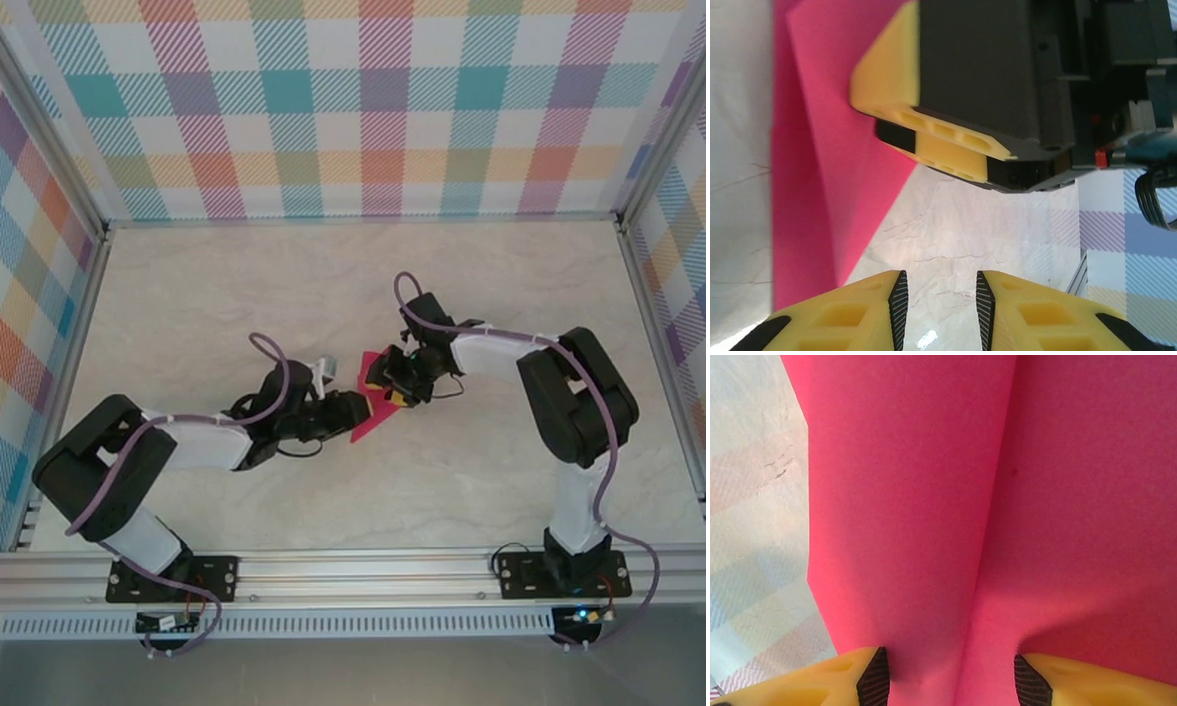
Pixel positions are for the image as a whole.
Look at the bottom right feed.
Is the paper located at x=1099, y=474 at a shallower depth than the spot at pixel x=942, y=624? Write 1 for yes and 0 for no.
1

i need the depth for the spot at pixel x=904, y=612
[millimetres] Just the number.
89

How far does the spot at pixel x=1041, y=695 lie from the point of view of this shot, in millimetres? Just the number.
75

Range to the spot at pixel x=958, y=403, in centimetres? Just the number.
6.2

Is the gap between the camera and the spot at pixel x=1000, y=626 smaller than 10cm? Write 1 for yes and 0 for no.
1

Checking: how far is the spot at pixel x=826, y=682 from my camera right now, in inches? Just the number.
2.8

